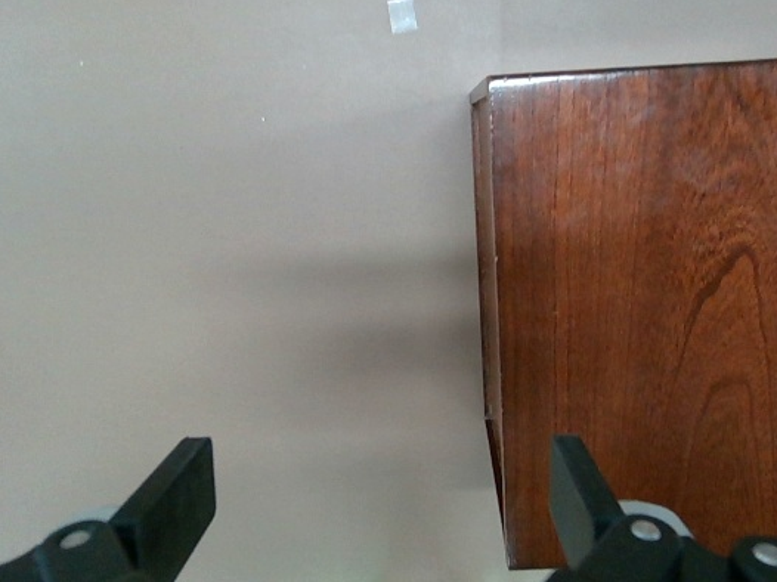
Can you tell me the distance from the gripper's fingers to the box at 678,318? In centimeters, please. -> Roughly 27.0 centimeters.
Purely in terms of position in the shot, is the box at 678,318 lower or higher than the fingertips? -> Higher.
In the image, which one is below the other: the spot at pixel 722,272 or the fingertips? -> The fingertips.
